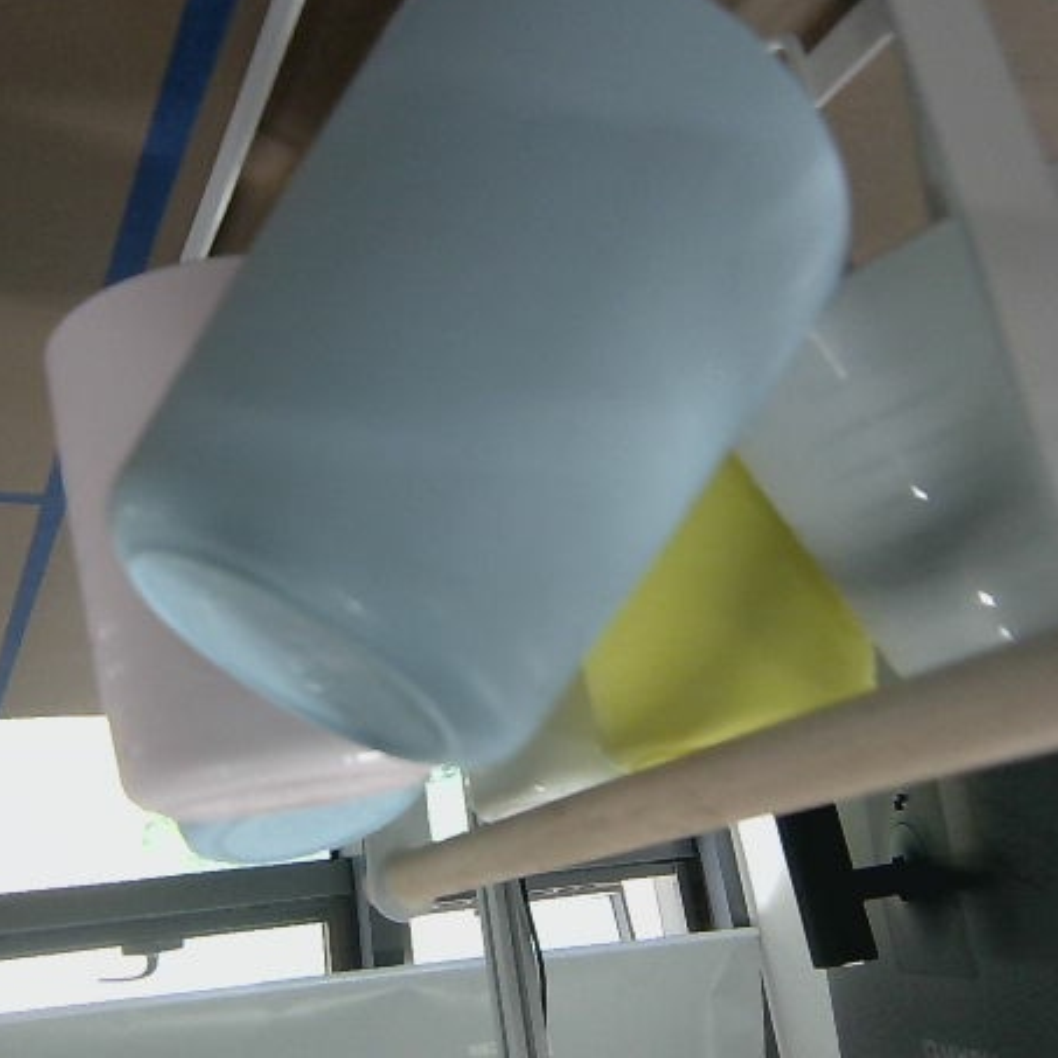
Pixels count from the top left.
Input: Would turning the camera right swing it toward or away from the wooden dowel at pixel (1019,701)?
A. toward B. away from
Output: A. toward
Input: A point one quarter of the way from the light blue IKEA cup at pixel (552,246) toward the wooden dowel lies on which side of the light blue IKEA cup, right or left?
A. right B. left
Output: A. right
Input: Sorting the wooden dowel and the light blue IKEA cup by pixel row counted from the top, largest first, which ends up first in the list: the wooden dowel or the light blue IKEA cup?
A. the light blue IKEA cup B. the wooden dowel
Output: B. the wooden dowel
